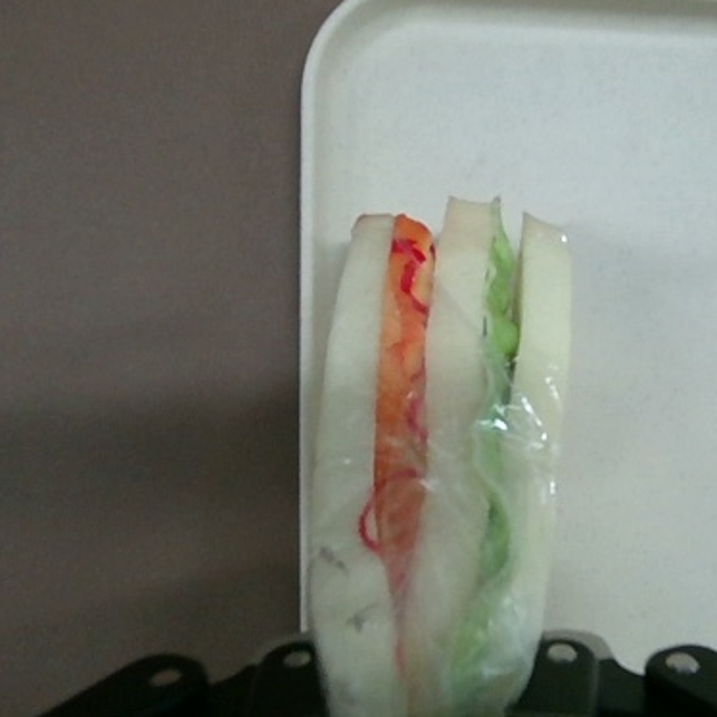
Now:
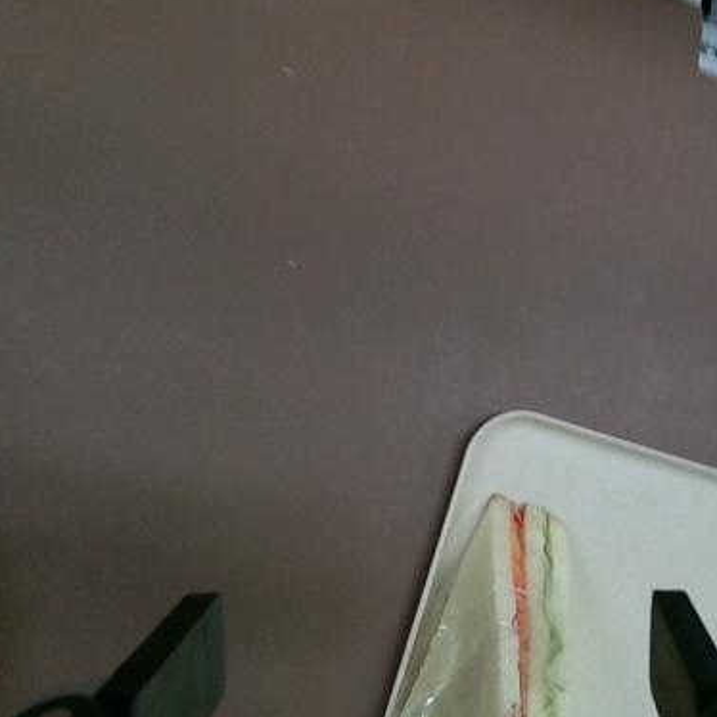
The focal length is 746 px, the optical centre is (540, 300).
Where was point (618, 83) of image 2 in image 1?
out of view
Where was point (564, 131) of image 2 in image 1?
out of view
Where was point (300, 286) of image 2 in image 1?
out of view
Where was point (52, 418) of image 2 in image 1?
out of view
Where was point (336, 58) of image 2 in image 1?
out of view
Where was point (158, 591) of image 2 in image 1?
out of view
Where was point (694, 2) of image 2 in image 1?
out of view
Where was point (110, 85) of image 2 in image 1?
out of view
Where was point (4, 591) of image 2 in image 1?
out of view
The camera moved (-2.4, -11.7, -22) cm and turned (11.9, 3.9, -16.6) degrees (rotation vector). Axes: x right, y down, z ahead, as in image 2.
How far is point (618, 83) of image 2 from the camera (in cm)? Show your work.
In image 1: out of view, so can't triangulate
Depth ≈ 50.1 cm
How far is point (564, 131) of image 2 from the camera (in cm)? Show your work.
In image 1: out of view, so can't triangulate
Depth ≈ 48.7 cm
